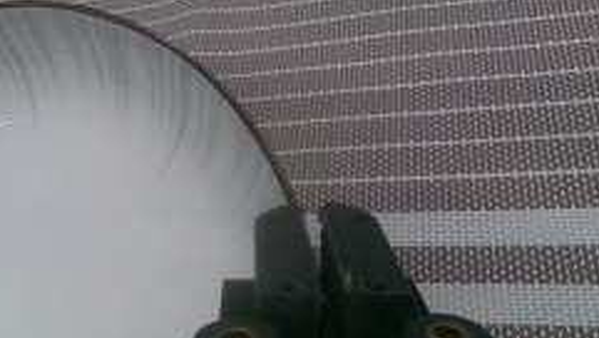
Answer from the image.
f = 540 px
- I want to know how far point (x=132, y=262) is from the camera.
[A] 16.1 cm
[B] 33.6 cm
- [A]
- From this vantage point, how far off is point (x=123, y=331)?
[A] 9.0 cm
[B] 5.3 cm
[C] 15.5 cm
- [C]
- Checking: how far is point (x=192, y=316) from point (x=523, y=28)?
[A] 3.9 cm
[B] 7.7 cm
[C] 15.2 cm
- [C]
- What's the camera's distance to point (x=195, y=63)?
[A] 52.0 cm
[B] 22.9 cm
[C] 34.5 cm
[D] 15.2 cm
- [D]
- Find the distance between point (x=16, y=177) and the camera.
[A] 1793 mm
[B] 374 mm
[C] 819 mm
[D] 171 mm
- [D]
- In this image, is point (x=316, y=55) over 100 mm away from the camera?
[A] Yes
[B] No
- [A]
